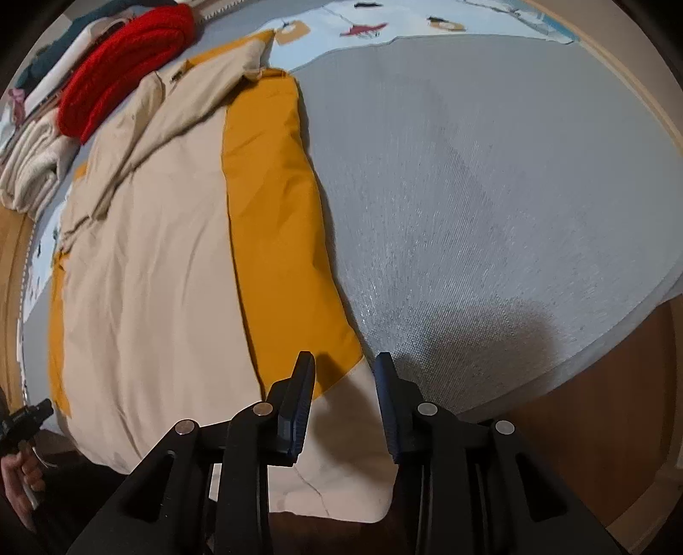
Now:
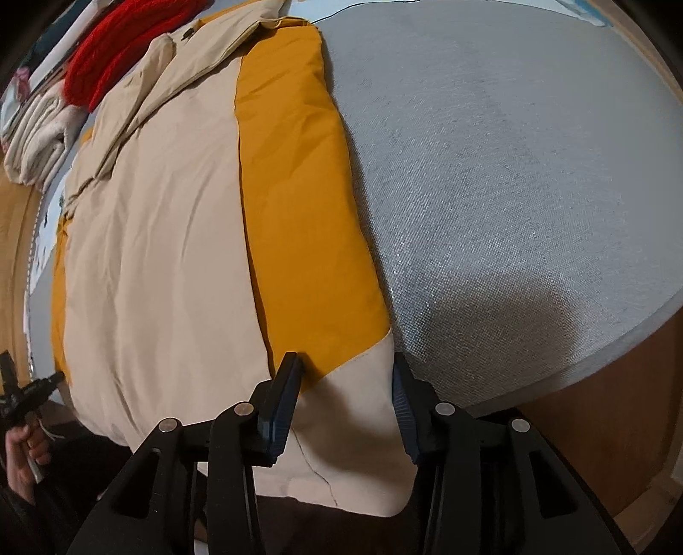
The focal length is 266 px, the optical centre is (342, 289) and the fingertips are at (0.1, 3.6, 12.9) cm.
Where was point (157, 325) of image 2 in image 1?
[159, 361]
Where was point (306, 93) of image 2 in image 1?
[285, 155]
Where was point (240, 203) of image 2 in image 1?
[231, 257]
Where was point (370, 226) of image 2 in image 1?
[340, 276]
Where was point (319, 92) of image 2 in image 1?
[296, 154]
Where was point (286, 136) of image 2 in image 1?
[269, 198]
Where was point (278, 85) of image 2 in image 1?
[260, 145]
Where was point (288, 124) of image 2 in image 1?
[270, 185]
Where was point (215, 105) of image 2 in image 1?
[203, 158]
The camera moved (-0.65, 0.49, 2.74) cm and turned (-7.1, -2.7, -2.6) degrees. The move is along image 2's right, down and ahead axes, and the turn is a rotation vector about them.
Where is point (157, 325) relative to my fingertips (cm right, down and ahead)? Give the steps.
Same point in image 1: (159, 361)
Lens distortion: too large to triangulate
Estimated depth ≈ 15.9 cm
Right of the camera ≈ -13.6 cm
Down from the camera ≈ 2.6 cm
Offset = (right, down, depth) - fingertips = (-13.6, 2.6, 15.9) - (0.1, 3.6, 12.9) = (-13.7, -1.0, 3.0) cm
Is that point where the fingertips would close? no
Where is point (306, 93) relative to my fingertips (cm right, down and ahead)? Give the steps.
Same point in image 1: (285, 155)
Lens distortion: too large to triangulate
Estimated depth ≈ 14.3 cm
Right of the camera ≈ -2.4 cm
Down from the camera ≈ -13.4 cm
Offset = (right, down, depth) - fingertips = (-2.4, -13.4, 14.3) - (0.1, 3.6, 12.9) = (-2.5, -17.0, 1.4) cm
Is that point where the fingertips would close? no
